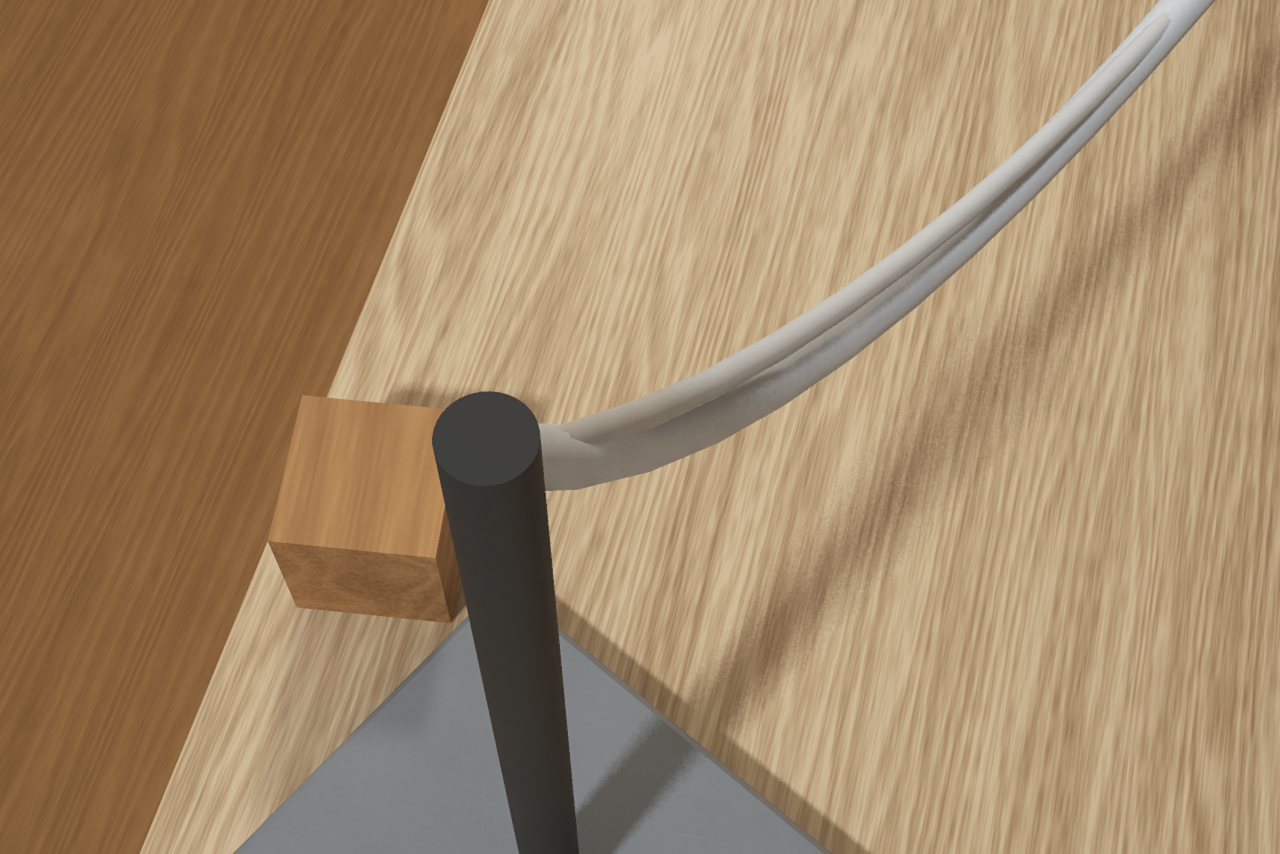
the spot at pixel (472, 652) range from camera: 42.1 centimeters
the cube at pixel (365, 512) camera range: 41.1 centimeters
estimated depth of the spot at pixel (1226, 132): 52.2 centimeters
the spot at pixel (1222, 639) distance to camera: 44.0 centimeters
